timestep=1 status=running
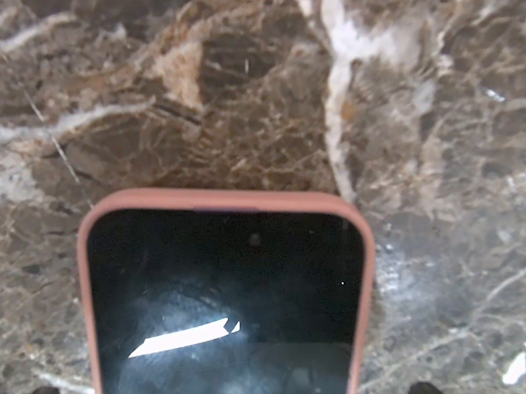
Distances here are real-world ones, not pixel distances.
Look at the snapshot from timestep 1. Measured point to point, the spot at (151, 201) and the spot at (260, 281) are 33mm apart.
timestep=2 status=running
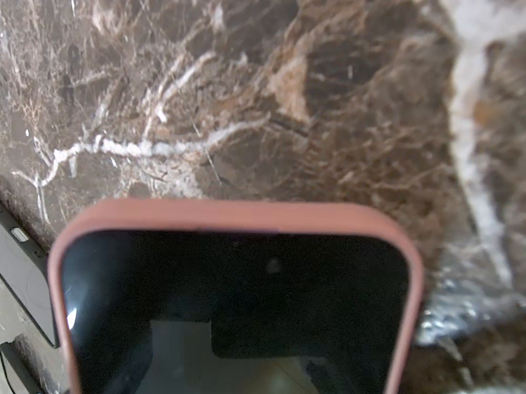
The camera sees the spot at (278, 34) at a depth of 90mm.
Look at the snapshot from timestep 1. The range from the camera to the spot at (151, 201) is 83mm.
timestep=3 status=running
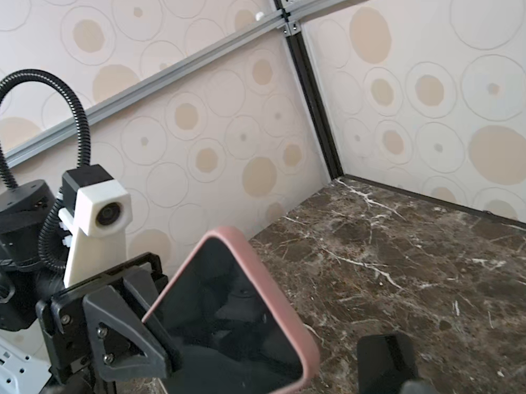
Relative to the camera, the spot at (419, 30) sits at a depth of 645mm.
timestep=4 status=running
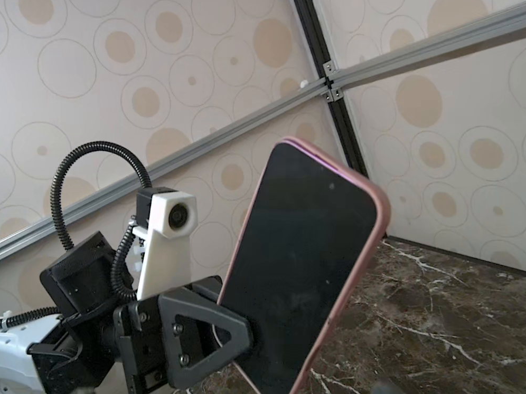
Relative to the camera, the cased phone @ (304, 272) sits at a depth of 193mm.
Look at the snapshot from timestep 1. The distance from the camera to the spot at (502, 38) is 89mm.
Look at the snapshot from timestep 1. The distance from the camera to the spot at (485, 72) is 91mm.
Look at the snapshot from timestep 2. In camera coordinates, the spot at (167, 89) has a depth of 119mm.
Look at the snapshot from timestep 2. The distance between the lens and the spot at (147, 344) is 73mm.
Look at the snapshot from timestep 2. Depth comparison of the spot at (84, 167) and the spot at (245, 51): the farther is the spot at (84, 167).
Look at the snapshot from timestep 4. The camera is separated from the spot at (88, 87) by 692mm.
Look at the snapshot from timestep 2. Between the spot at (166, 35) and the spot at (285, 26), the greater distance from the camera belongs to the spot at (166, 35).
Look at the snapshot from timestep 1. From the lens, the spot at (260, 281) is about 91mm away.
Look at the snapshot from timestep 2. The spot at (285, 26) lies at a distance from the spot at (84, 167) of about 128mm.
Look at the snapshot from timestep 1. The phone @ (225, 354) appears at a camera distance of 97mm.
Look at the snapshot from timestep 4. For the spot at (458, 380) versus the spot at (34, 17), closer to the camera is the spot at (458, 380).
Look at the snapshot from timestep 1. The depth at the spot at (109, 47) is 83mm.
